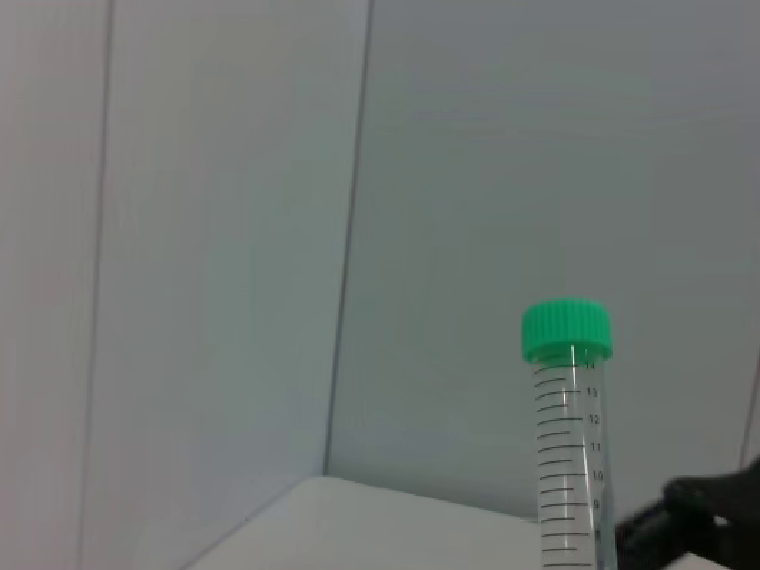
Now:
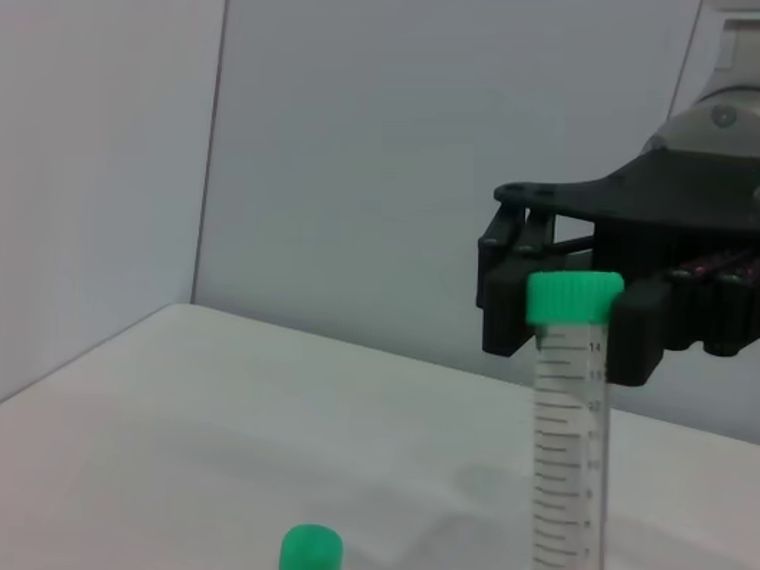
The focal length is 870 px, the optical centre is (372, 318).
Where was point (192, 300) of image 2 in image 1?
[325, 471]
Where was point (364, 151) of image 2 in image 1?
[479, 325]
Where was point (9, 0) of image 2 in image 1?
[179, 236]
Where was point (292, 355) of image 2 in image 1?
[423, 525]
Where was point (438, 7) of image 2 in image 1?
[540, 194]
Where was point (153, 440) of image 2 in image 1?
out of view
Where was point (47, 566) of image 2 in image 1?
out of view
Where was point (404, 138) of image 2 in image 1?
[516, 311]
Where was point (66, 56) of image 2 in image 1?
[222, 273]
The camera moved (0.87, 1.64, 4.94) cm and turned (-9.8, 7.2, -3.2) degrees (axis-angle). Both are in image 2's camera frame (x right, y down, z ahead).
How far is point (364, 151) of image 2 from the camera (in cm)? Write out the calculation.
Match in image 1: (479, 325)
Lens distortion: small
Without the rotation = (479, 325) rotated by (9.8, -7.2, 3.2) degrees = (373, 178)
Parallax in y = 178 - 151 = 27 px
Pixels from centre = 178 - 318 = -140 px
Depth = (focal length * move down - pixels from centre * move ahead) / parallax = (870 * 1.64 - (-140) * 4.94) / 27 = (1426.8 - (-691.6)) / 27 = 2118.4 / 27 = 78.5 cm
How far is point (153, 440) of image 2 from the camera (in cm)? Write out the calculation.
Match in image 1: out of view, so can't triangulate
Depth ~ 57.1 cm
